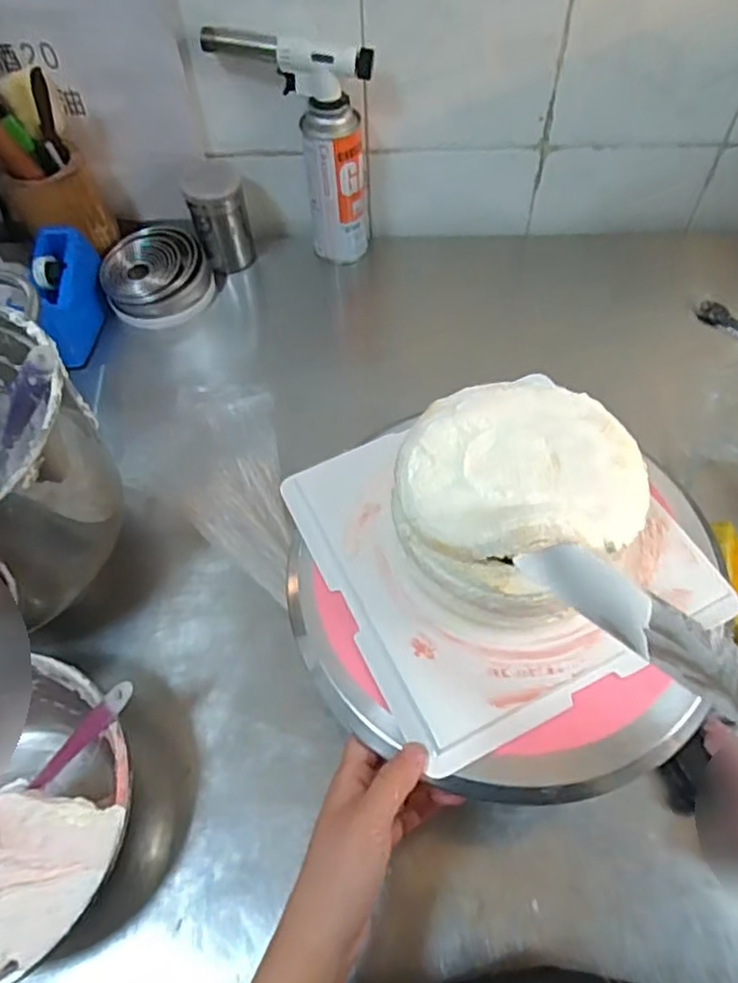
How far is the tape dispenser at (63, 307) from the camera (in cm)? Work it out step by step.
Opposite edges: (60, 228), (79, 369)
Real size ≈ 15.9 cm
Size in the image = sqrt((79 - 60)^2 + (369 - 228)^2) = 142 px
Focal length ≈ 670 px
Distance = focal length * real size / size in the image = 670 * 15.9 / 142 = 75.0 cm
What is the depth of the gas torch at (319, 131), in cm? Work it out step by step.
Opposite edges: (322, 44), (322, 258)
Real size ≈ 23.7 cm
Size in the image = 258 - 44 = 214 px
Distance = focal length * real size / size in the image = 670 * 23.7 / 214 = 74.2 cm
